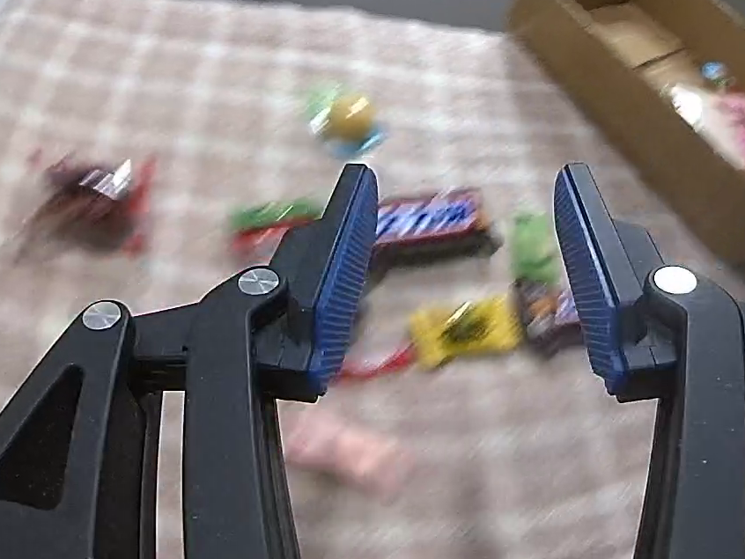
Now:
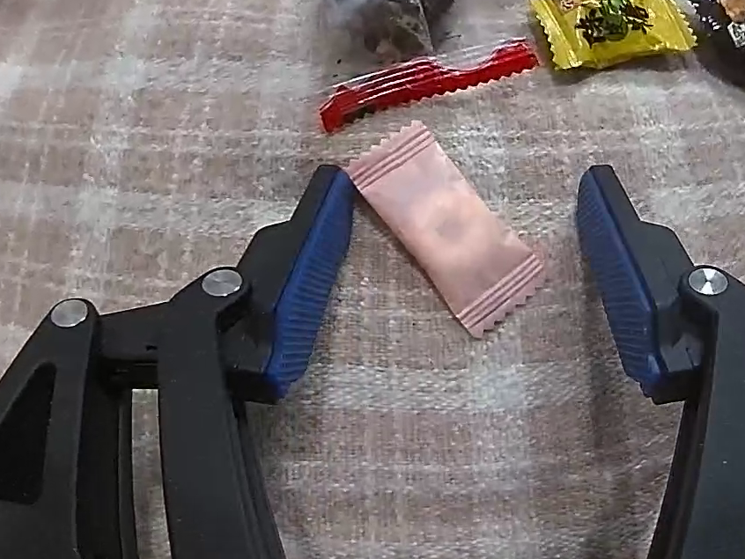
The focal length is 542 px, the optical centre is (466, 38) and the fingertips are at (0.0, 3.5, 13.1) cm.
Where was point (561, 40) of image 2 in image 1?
[430, 346]
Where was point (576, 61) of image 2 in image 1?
[439, 357]
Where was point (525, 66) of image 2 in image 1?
[404, 364]
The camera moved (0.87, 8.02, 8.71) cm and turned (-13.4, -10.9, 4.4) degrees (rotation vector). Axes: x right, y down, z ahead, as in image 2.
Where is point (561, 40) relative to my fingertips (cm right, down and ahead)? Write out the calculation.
Match in image 1: (430, 346)
Lens distortion: too large to triangulate
Depth ≈ 14.3 cm
Right of the camera = (x - centre x) · depth / focal length = (561 - 466) · 14.3 / 542 = 2.5 cm
Down from the camera = (y - centre y) · depth / focal length = (40 - 38) · 14.3 / 542 = 0.1 cm
Offset = (right, down, depth) - fingertips = (2.5, 0.1, 14.3) - (0.0, 3.5, 13.1) = (2.5, -3.4, 1.2) cm
Between the fingers? no
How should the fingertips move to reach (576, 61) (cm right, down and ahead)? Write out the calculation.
Match in image 1: (439, 357)
Lens distortion: too large to triangulate
Depth ≈ 14.1 cm
Right of the camera = (x - centre x) · depth / focal length = (576 - 466) · 14.1 / 542 = 2.9 cm
Down from the camera = (y - centre y) · depth / focal length = (61 - 38) · 14.1 / 542 = 0.6 cm
Offset = (right, down, depth) - fingertips = (2.9, 0.6, 14.1) - (0.0, 3.5, 13.1) = (2.9, -2.9, 1.0) cm
Between the fingers? no
